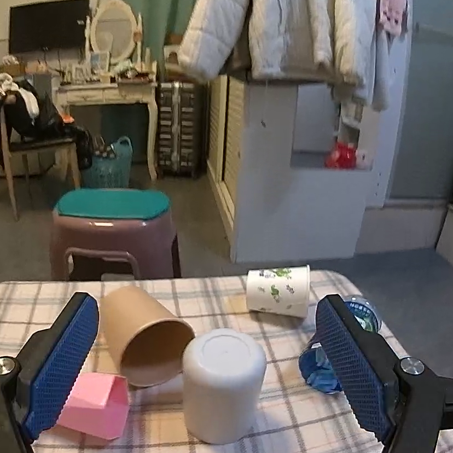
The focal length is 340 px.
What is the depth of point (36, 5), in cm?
215.8
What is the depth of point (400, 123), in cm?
133.4
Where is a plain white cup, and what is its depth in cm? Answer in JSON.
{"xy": [223, 384], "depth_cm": 22.9}
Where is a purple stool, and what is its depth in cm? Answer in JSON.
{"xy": [112, 234], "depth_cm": 78.9}
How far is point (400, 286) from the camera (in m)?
1.302
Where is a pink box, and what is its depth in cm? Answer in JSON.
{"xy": [96, 404], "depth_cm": 23.6}
